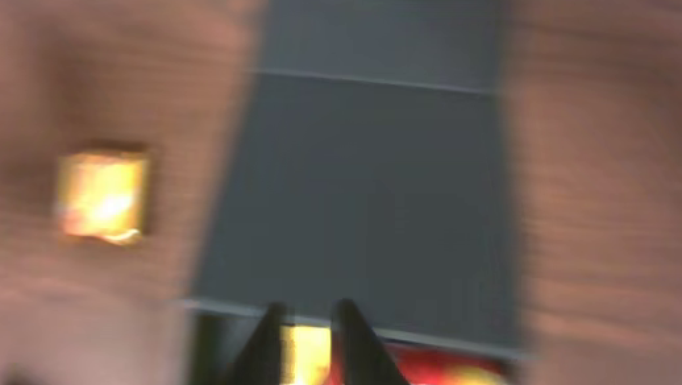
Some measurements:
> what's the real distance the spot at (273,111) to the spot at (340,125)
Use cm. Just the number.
5.3
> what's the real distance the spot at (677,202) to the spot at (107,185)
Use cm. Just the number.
41.4
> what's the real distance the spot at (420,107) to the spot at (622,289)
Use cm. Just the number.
19.5
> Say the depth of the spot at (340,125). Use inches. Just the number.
12.5
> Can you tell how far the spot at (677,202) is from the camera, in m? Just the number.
0.325
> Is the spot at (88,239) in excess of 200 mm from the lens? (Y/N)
Y
